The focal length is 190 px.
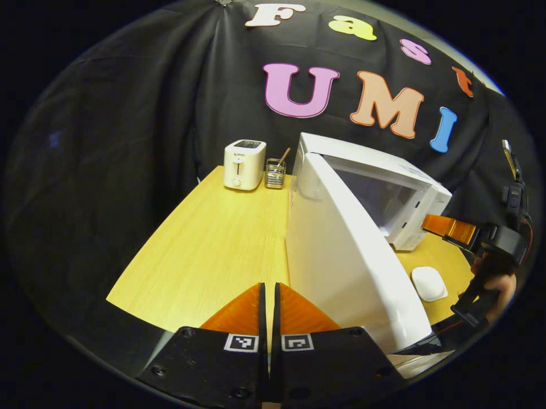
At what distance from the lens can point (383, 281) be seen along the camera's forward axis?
0.273 feet

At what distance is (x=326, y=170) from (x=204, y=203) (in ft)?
1.32

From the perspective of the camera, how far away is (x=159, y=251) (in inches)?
12.77

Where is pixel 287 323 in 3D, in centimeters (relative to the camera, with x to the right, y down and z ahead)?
(0.9, 7.6, 8.1)

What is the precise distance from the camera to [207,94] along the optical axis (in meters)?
0.65

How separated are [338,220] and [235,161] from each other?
0.49 meters

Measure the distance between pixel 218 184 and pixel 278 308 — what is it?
2.061 feet

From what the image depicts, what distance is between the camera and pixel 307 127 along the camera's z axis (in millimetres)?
711

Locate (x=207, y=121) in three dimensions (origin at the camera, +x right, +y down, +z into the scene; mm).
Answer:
(-300, -442, 724)

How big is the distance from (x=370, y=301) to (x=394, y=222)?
45.0cm

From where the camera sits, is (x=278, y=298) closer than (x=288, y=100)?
Yes

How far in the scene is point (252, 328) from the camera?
0.07m

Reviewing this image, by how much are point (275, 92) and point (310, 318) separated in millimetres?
848

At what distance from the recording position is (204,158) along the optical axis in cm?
82.5

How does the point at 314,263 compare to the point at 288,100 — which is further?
the point at 288,100

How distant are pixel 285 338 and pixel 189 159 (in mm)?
912

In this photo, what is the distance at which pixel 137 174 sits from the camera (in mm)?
431

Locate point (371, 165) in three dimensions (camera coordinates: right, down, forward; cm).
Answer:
(20.0, -9.2, 32.3)

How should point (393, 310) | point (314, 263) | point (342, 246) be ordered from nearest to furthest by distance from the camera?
point (393, 310) < point (342, 246) < point (314, 263)

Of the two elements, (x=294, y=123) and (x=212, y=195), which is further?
(x=294, y=123)

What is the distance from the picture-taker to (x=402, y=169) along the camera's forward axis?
1.171ft

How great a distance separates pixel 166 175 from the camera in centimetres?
68.6

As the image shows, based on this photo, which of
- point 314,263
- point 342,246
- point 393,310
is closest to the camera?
point 393,310
